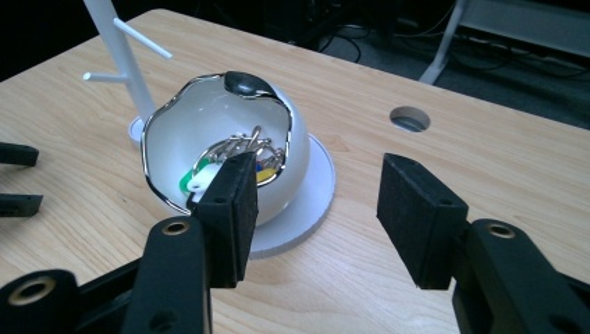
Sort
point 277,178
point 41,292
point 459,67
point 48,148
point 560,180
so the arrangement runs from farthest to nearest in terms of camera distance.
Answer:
point 459,67 > point 48,148 > point 560,180 > point 277,178 > point 41,292

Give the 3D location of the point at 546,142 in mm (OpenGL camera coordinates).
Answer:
(290, 28, -345)

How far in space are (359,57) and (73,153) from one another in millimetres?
1577

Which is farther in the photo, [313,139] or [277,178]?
[313,139]

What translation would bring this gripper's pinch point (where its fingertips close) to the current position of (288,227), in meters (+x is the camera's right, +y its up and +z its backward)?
(-0.014, -0.047, -0.153)

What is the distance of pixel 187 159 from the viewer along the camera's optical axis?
288 mm

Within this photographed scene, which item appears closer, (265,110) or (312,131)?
(265,110)

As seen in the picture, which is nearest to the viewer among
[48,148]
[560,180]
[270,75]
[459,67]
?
[560,180]

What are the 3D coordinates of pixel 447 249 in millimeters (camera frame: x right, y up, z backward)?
(39, -21, -77)

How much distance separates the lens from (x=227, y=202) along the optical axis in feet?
0.246

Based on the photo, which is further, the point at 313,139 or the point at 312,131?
the point at 312,131

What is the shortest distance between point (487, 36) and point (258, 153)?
1907mm

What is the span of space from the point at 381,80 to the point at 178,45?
338 mm

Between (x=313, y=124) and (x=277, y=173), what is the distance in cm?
17.7

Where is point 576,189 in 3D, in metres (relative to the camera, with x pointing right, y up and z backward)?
(0.284, -0.023, -0.303)

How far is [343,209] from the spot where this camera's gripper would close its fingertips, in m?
0.187

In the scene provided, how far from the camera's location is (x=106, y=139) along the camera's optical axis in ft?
1.190

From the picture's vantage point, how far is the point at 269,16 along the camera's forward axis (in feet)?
4.908

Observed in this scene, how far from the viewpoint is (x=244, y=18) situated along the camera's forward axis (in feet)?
4.973

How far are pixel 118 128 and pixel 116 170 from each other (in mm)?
72

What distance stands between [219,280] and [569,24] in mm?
1662

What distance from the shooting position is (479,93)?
145.9cm

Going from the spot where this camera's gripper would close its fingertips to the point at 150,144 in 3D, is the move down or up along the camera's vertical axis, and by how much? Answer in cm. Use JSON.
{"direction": "up", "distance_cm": 2.5}

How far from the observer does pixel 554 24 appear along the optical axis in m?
1.205

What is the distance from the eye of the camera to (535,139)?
34.9 centimetres

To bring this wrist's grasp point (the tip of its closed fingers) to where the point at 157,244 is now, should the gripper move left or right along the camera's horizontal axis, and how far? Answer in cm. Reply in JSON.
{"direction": "left", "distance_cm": 3.8}

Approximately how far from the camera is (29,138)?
367 millimetres
